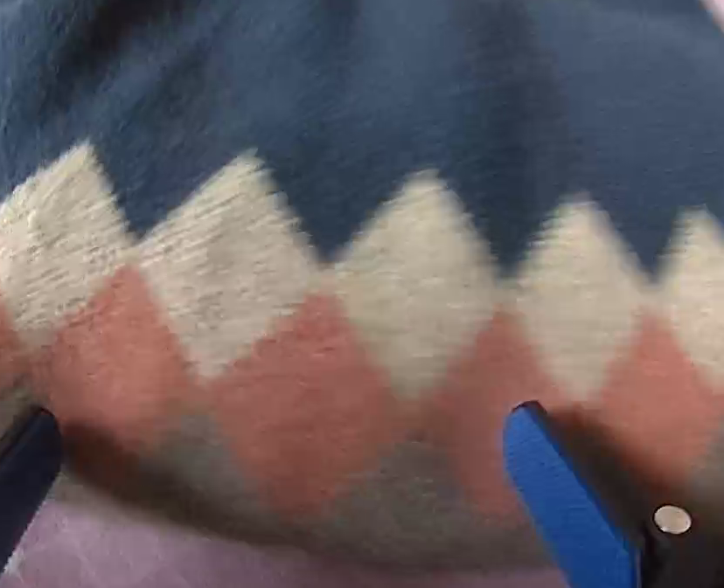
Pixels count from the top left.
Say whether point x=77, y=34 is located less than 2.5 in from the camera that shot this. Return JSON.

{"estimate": false}

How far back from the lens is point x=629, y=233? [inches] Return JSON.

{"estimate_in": 5.6}

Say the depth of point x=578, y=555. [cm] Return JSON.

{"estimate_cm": 8.1}

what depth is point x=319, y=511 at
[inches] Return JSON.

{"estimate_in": 4.3}

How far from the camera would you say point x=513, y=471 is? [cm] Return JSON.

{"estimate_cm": 11.2}

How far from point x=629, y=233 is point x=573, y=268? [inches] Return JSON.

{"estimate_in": 1.0}

